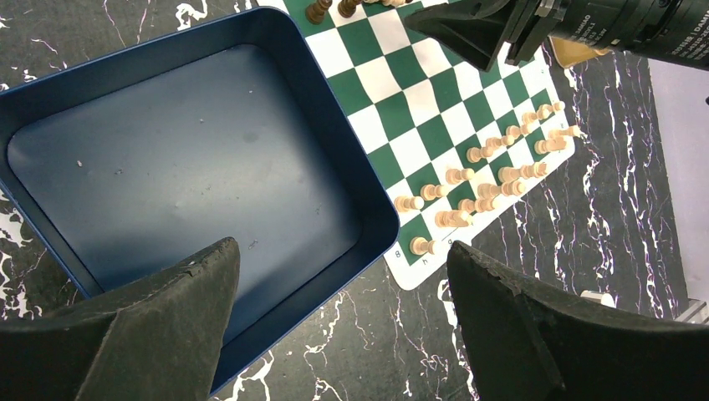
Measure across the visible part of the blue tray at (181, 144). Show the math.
True size ≈ 19.3 cm
Edges: (68, 273), (323, 76)
Size in pixels = √((323 - 68)² + (273 - 76)²) = 322 px
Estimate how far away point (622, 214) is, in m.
0.53
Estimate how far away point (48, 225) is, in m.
0.21
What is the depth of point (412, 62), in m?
0.35
